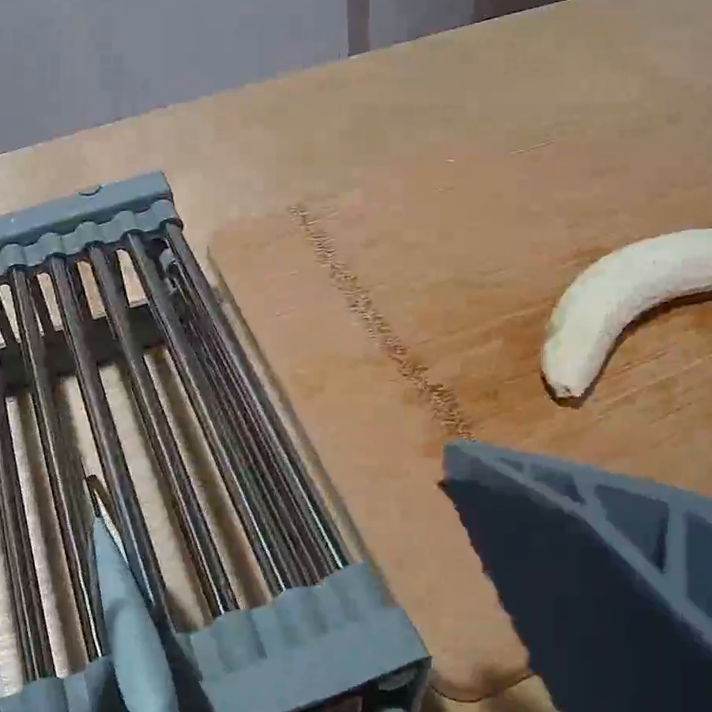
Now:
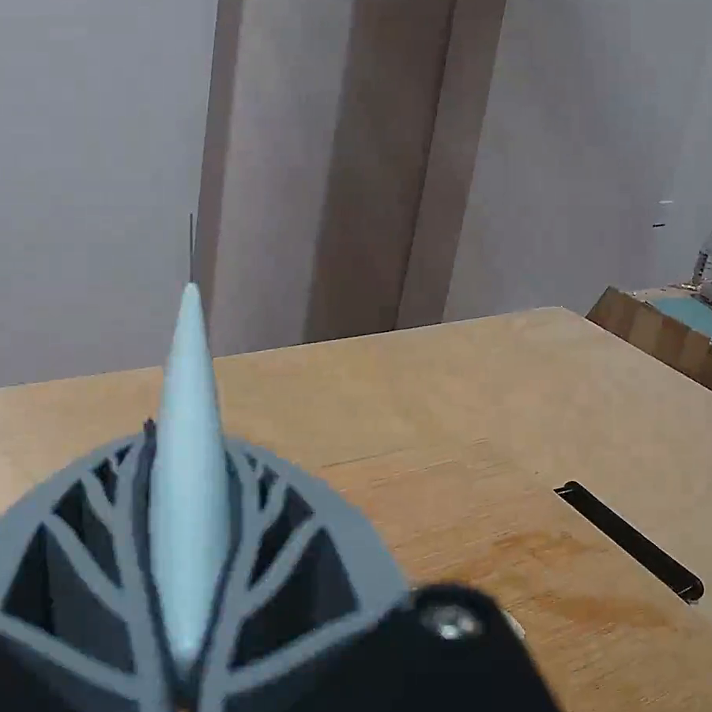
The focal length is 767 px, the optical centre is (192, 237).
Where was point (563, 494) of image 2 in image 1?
out of view
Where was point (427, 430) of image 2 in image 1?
[661, 84]
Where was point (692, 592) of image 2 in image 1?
out of view
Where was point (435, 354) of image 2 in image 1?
[654, 8]
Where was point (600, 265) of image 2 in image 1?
out of view
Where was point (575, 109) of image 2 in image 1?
out of view
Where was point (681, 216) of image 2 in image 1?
out of view
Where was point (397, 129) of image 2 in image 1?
out of view
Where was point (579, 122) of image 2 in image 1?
out of view
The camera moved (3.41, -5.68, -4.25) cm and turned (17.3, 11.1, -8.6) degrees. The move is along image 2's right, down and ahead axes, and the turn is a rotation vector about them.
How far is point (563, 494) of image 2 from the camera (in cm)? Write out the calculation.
In image 1: out of view, so can't triangulate
Estimated depth ≈ 52.8 cm
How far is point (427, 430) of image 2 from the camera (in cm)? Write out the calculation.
In image 1: (661, 84)
Lens distortion: too large to triangulate
Estimated depth ≈ 61.5 cm
